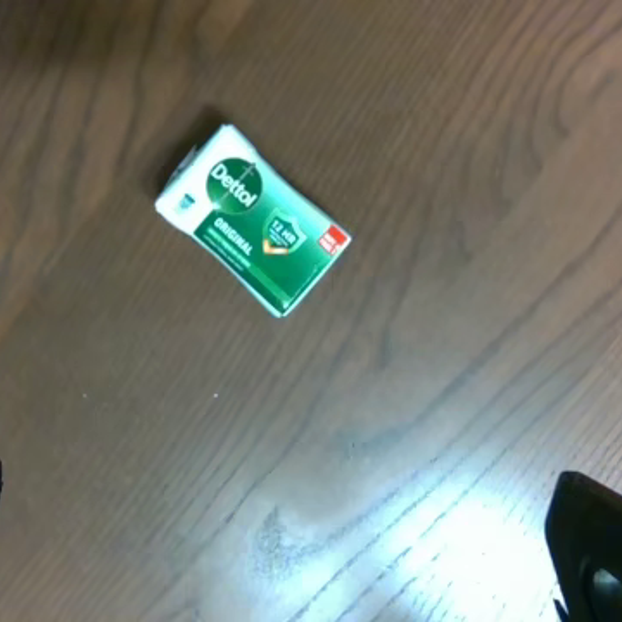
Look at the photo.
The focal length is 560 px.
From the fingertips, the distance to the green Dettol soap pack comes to 20 cm.
